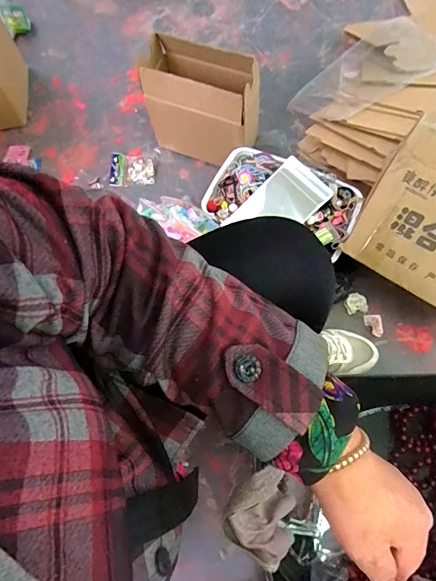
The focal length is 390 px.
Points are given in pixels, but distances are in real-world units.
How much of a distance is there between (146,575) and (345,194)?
0.726m

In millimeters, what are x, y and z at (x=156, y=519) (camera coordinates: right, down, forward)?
(-45, 169, 288)

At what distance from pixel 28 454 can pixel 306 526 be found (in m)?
0.575

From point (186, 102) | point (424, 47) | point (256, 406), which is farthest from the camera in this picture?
point (424, 47)

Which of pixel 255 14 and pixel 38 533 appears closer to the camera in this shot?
pixel 38 533

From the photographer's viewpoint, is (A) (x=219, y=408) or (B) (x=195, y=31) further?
(B) (x=195, y=31)

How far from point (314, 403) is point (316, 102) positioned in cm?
88.9

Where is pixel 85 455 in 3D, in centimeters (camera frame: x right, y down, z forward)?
(-7.3, 9.1, 21.5)

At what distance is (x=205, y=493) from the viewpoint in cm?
70.0

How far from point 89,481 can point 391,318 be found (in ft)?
2.363

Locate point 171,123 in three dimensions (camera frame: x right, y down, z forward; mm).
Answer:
(-104, -375, 880)

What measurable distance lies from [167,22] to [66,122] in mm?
413

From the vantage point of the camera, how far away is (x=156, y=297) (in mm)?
261

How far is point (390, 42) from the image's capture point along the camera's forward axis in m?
0.919

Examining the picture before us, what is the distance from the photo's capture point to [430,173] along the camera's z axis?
2.119ft

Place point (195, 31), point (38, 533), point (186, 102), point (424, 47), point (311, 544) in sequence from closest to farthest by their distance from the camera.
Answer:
1. point (38, 533)
2. point (311, 544)
3. point (186, 102)
4. point (424, 47)
5. point (195, 31)

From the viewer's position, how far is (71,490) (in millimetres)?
200

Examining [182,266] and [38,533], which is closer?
[38,533]

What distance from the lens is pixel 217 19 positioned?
3.630ft

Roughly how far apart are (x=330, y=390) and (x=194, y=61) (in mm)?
813

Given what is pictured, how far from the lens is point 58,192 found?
0.235 meters

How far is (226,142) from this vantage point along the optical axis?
87.0 cm

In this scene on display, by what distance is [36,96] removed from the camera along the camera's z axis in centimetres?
103.4
